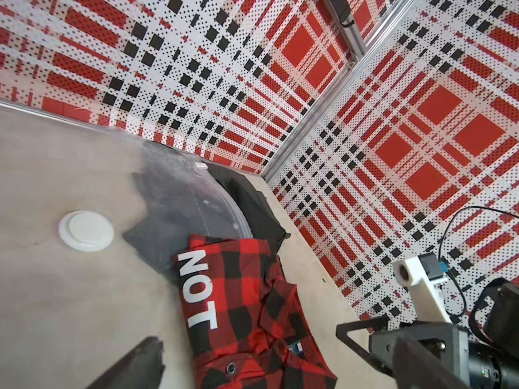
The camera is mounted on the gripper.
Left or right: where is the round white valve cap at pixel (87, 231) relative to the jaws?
Left
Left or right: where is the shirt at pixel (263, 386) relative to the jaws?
Left
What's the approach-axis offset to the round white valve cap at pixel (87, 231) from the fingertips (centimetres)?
19.5cm
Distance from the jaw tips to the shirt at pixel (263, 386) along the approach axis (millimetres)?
112mm
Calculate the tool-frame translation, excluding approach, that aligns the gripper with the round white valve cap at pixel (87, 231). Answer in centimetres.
Left: 23.4cm / down: 6.8cm
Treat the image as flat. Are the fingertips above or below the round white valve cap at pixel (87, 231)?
Below
